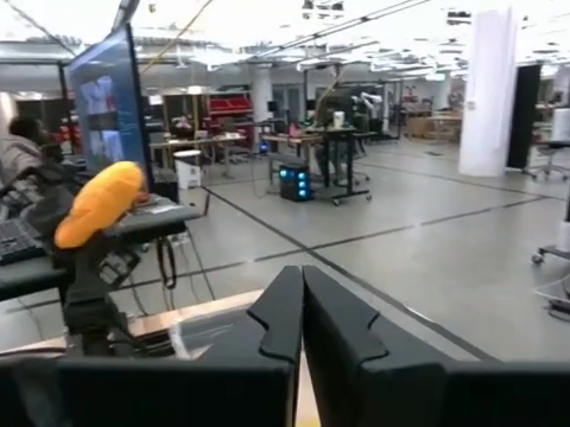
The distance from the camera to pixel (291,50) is 19.1 ft.
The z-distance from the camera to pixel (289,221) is 14.1 ft.
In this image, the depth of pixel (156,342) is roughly 2.7 ft.
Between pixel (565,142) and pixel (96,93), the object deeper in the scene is pixel (565,142).
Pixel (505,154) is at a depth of 18.7 ft.
